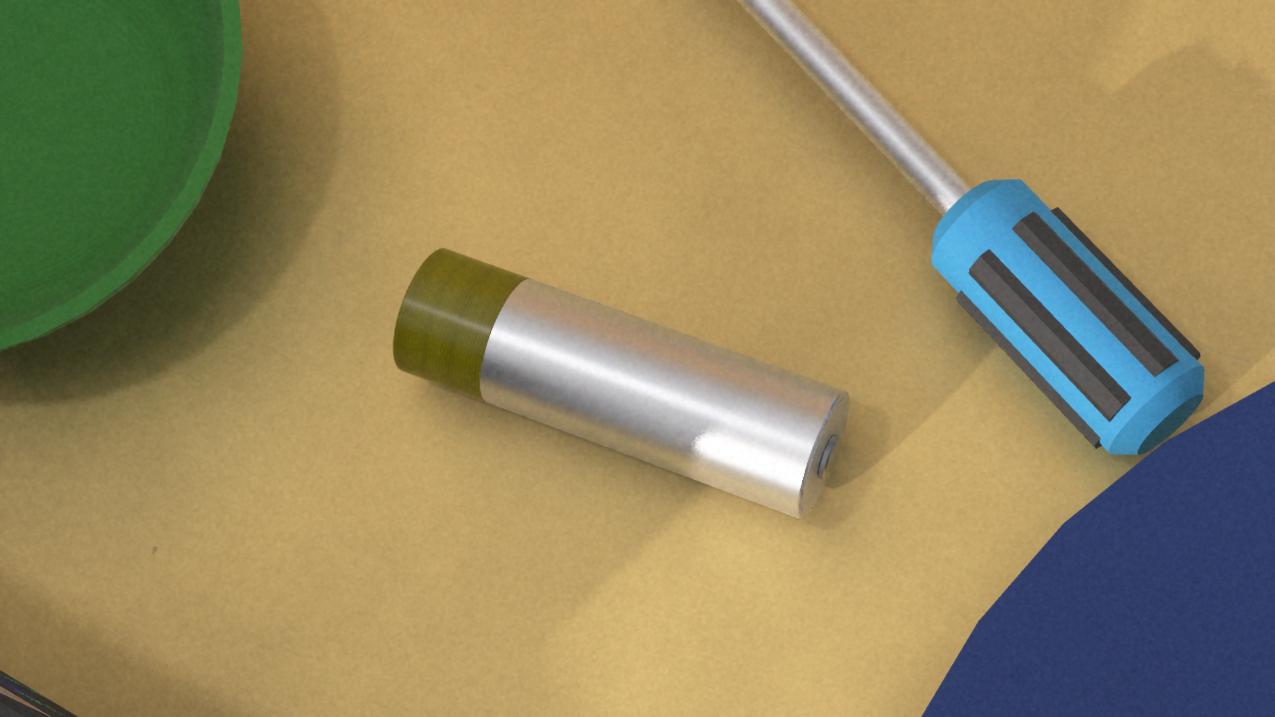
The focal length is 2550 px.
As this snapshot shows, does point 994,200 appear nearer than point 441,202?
Yes

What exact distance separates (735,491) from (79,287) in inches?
4.54

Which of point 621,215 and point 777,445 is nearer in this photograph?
point 777,445

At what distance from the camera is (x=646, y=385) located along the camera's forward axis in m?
0.39

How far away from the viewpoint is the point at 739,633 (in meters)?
0.40

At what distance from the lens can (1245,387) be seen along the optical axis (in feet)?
1.30

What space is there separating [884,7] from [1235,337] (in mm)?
81

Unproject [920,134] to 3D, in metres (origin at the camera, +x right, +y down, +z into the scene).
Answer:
(0.045, -0.036, 0.406)

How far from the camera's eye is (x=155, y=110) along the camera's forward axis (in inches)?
17.18

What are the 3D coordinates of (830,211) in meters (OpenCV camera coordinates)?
(0.031, -0.024, 0.416)

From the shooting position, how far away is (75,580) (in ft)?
1.37

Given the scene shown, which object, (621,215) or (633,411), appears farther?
(621,215)

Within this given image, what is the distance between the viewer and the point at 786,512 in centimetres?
39.1

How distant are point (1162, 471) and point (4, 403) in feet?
0.63

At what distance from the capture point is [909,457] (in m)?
0.40

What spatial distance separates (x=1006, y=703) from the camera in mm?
366
